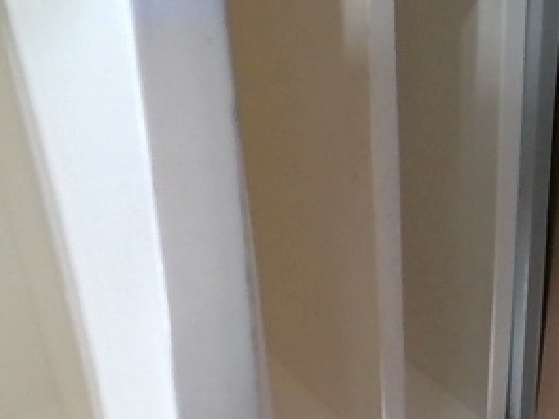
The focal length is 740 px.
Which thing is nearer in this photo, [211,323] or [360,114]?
[211,323]

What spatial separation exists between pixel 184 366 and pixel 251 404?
0.039 ft

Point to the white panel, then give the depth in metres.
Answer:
(179, 200), 0.097 metres

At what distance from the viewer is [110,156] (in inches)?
8.12

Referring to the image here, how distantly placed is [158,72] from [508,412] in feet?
1.113

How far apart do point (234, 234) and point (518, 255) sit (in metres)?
0.272

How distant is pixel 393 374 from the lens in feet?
1.093

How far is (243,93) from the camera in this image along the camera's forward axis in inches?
12.76

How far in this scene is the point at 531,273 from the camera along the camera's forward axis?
1.131 feet

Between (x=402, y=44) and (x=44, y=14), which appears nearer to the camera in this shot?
(x=44, y=14)

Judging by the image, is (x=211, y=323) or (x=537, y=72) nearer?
(x=211, y=323)

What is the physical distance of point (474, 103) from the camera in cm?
33.7

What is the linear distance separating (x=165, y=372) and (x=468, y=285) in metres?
0.289

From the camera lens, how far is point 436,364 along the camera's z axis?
402 millimetres

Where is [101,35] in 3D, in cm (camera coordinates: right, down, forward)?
(-4.3, -4.2, 18.4)

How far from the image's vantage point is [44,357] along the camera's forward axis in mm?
393

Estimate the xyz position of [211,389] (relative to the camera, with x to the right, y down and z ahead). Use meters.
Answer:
(-0.010, 0.026, 0.103)

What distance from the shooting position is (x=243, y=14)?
30.1 cm
